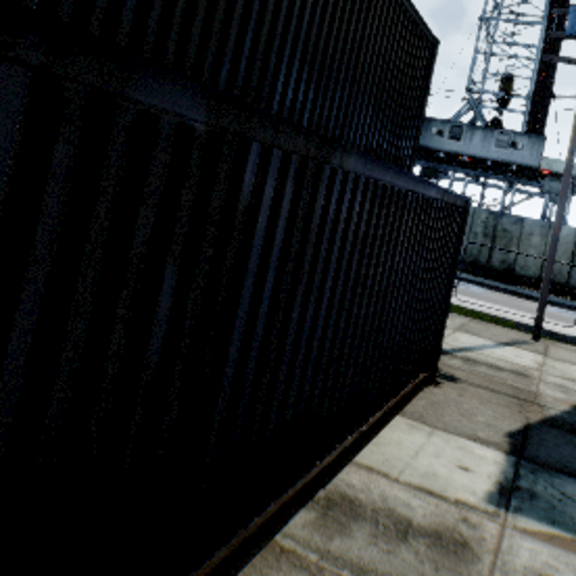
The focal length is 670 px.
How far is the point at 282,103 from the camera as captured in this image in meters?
7.12

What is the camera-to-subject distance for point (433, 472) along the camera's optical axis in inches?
297

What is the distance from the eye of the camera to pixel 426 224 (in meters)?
8.55

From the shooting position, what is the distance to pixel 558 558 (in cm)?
633

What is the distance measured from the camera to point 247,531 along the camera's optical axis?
507 cm

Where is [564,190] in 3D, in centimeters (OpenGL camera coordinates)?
(716, 258, -1712)

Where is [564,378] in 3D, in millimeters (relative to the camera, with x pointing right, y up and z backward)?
(5479, -1652, -13909)

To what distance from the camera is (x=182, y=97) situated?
9.45 ft

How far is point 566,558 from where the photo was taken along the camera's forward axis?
6368mm

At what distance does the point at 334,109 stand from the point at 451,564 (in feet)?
17.3

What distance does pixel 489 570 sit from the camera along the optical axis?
5.85 metres

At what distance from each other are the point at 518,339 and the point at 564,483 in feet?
32.2

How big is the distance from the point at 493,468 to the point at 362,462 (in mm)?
1711

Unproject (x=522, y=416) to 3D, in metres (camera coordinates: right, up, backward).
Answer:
(3.47, -1.77, -10.50)

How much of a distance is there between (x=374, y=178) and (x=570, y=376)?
33.2 ft

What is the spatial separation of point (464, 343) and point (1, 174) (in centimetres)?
1406

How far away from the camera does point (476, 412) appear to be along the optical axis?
10159 mm
